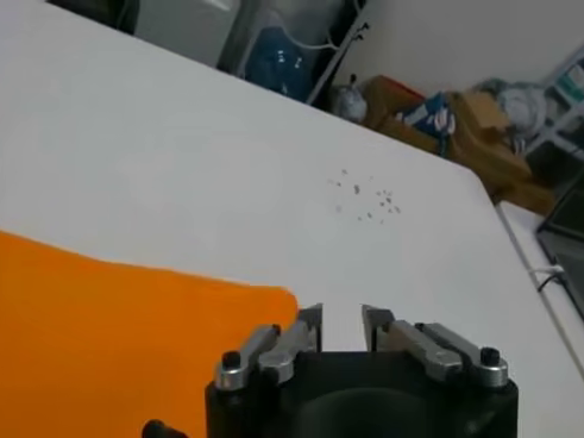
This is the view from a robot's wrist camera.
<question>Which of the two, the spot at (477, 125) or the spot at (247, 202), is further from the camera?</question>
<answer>The spot at (477, 125), by depth.</answer>
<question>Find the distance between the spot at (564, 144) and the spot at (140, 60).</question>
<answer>Estimated: 2362 mm.</answer>
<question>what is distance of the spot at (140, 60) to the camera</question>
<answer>Approximately 475 mm.</answer>
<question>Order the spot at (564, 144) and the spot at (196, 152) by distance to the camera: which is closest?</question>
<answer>That would be the spot at (196, 152).</answer>
